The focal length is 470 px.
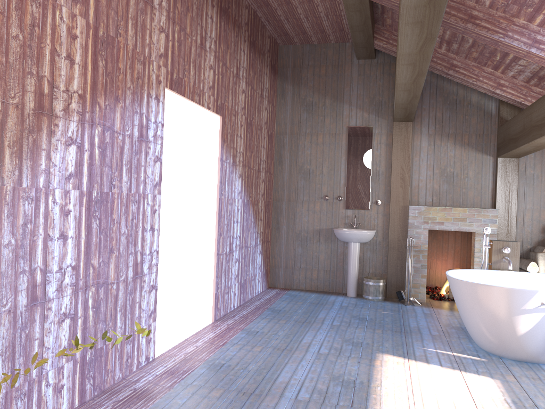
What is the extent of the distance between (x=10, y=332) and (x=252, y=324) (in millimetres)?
2837

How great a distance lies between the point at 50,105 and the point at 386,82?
5.19 meters

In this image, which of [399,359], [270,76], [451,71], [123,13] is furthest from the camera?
[270,76]

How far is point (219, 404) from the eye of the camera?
2927mm

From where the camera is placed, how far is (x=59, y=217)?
262 cm

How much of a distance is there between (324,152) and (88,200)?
14.9ft

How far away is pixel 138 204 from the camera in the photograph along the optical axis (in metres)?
3.41

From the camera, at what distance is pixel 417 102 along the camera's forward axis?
5317 mm

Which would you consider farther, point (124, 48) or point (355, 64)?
point (355, 64)

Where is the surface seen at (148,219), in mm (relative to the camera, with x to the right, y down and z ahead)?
(-937, 114, 3557)

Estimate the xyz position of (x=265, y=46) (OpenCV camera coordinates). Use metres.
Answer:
(-0.09, -2.15, 6.42)

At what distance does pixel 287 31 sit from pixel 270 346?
4.33 metres

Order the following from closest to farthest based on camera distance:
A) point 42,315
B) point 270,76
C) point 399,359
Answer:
point 42,315 → point 399,359 → point 270,76

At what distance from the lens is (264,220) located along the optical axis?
6714 mm

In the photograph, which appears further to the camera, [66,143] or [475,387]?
[475,387]

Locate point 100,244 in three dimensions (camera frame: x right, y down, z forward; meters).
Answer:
(-1.09, 0.25, 2.99)

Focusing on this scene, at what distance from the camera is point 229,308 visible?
17.8 feet

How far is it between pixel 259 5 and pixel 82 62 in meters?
3.46

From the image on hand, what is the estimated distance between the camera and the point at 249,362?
3.70 meters

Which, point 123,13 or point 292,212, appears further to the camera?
point 292,212

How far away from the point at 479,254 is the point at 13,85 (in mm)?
5730

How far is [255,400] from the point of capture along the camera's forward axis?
3010mm

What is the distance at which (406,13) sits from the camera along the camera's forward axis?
9.57ft
